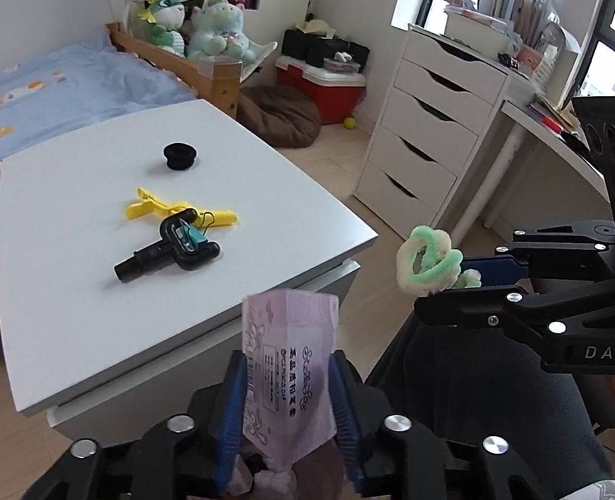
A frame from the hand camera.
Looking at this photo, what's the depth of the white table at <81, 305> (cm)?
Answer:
19.8 centimeters
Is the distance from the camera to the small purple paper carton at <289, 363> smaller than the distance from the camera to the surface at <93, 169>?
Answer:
Yes
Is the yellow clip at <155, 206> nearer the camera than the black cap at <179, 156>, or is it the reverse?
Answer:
The yellow clip
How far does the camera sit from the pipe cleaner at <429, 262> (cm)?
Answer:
15.4 centimeters
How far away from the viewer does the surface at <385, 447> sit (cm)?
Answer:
7.0 centimeters
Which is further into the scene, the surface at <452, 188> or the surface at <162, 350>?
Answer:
The surface at <452, 188>
